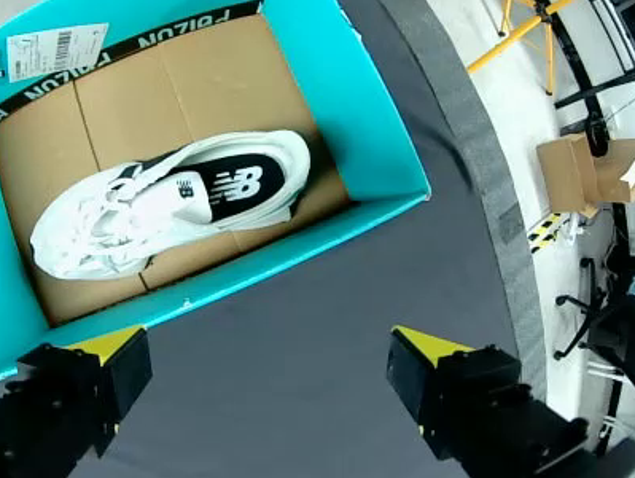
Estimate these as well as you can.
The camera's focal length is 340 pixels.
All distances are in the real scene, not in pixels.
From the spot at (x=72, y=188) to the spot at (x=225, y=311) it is 21 centimetres.
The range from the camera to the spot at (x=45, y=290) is 29 centimetres.
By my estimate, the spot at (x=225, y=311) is 36 centimetres from the camera.
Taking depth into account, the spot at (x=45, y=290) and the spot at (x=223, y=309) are 22 centimetres apart.
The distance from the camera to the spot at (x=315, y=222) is 38 centimetres.
